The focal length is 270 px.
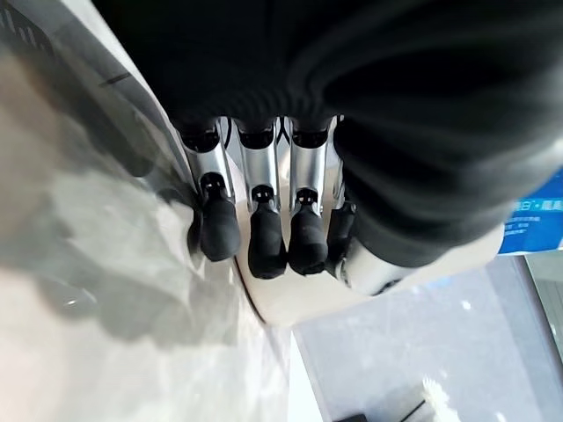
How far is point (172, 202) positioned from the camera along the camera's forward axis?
0.103 meters

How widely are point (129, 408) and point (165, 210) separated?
0.192 feet

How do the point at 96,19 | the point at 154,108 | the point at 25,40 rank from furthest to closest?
1. the point at 154,108
2. the point at 96,19
3. the point at 25,40

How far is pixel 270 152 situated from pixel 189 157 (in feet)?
0.115

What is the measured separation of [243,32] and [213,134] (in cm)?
6.3

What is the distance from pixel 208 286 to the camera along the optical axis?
0.393 feet

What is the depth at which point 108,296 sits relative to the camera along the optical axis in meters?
0.062

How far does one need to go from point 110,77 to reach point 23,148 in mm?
49

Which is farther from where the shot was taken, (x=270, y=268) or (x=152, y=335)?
(x=270, y=268)

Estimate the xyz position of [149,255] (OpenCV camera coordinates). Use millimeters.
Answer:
(-40, 8, 80)

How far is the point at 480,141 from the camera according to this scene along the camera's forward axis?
4.7 cm

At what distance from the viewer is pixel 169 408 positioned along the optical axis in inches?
2.93

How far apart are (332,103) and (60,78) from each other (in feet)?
0.224

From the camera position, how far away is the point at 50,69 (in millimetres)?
66

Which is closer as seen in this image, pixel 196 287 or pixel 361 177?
pixel 361 177

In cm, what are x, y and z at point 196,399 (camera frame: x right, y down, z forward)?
(-2.9, 5.6, 8.9)

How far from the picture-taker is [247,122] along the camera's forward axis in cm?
10.4

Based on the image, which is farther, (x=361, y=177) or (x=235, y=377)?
(x=235, y=377)

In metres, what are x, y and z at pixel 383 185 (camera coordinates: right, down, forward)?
(0.023, -0.010, 0.067)

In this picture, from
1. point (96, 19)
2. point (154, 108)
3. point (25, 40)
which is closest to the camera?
point (25, 40)

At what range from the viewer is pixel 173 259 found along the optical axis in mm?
93

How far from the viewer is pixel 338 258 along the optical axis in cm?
11.7

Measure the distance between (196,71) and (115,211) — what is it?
4.0cm
